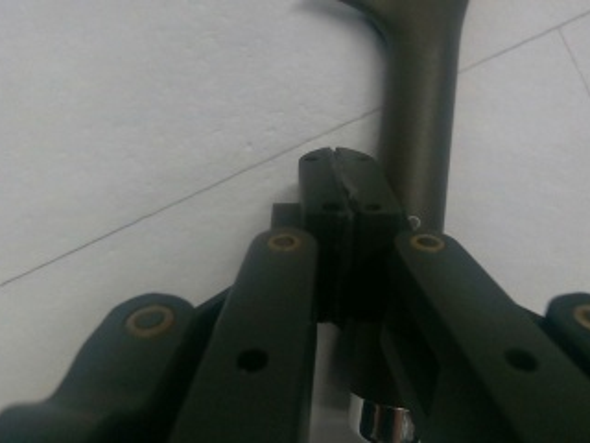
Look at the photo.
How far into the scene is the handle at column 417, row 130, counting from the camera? About 0.103 meters.
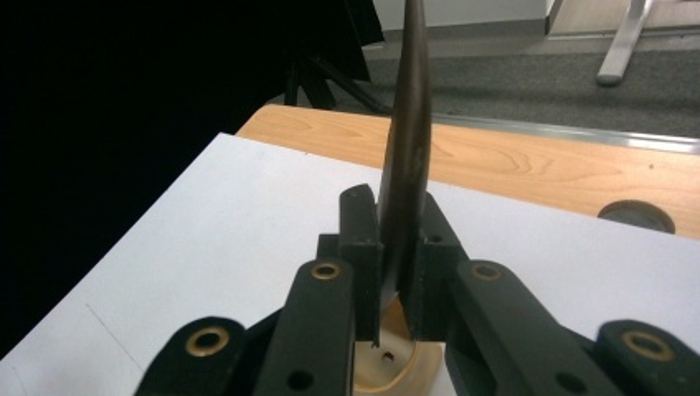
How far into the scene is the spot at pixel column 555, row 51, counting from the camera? About 1.358 meters.
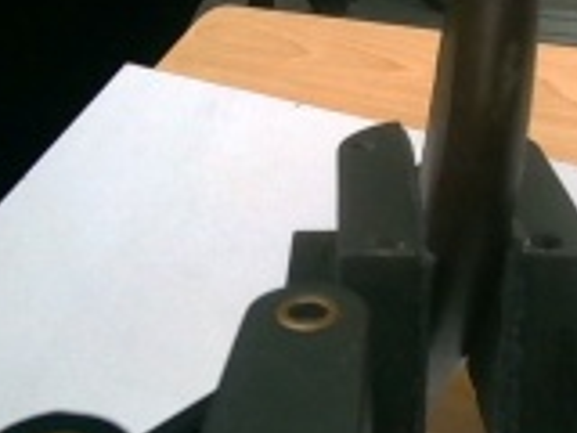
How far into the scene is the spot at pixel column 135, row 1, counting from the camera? About 1.358 meters.
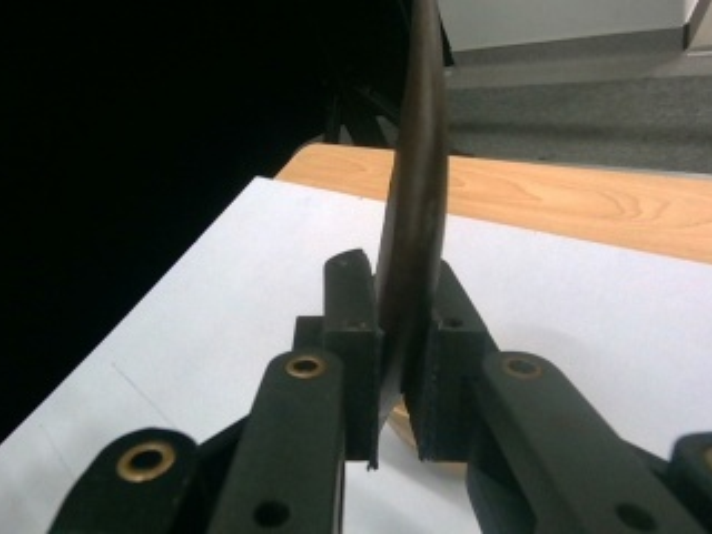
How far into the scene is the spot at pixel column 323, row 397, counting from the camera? About 0.063 meters.
